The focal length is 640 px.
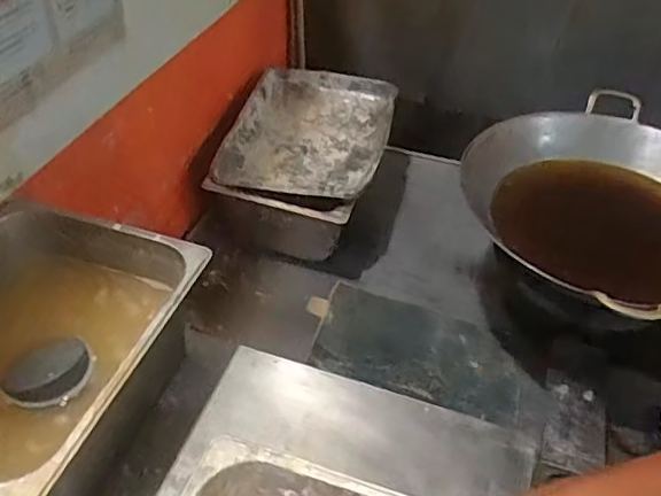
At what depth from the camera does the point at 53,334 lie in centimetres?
70.4

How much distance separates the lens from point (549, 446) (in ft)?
2.87

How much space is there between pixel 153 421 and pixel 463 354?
1.784ft

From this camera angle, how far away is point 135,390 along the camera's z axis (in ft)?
2.40

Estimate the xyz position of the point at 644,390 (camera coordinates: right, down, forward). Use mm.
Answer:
(491, 224, 1004)

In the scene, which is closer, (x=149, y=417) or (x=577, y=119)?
(x=149, y=417)

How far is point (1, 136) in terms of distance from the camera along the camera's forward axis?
736 millimetres

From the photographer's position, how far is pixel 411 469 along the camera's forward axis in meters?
0.70

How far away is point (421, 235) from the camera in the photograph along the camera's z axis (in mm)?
1297

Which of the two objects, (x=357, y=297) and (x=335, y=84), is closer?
(x=357, y=297)

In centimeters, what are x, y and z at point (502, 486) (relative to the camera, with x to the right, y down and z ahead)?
(18.2, 25.3, 68.0)

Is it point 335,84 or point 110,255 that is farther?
point 335,84

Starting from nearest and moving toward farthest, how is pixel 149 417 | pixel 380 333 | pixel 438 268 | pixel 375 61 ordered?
pixel 149 417 → pixel 380 333 → pixel 438 268 → pixel 375 61

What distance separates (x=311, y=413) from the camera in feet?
2.41

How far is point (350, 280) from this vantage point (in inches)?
46.50

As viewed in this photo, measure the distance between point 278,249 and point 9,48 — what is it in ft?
1.93

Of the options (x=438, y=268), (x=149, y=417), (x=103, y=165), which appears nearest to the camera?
(x=149, y=417)

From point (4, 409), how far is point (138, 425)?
0.454 ft

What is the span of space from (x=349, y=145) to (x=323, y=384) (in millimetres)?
600

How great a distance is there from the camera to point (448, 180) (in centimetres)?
142.5

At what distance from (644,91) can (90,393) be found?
1125 millimetres

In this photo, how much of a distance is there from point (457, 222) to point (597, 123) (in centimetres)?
33.7

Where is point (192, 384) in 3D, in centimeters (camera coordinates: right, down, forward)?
(-16.7, 16.4, 77.2)
